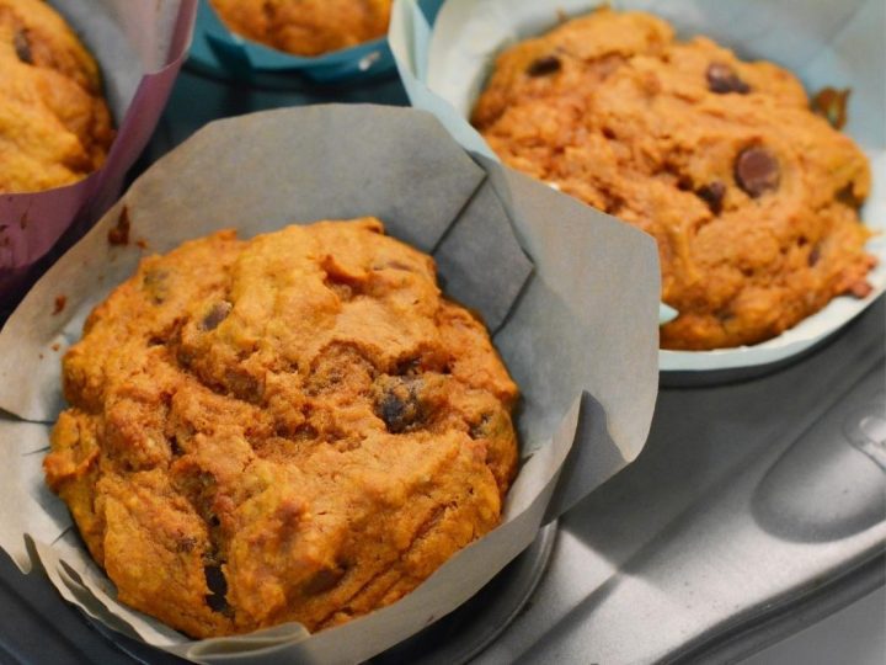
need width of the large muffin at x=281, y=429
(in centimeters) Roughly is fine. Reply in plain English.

About 7 cm across.

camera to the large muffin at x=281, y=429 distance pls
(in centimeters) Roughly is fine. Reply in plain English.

I'd estimate 25 cm.

